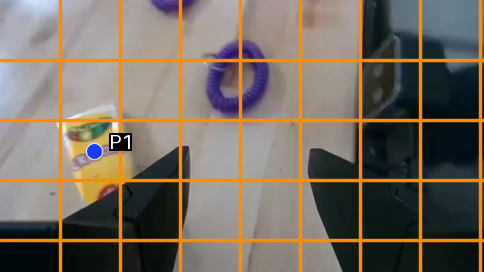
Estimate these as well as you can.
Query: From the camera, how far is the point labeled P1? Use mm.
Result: 174 mm
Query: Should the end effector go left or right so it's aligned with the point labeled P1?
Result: Left
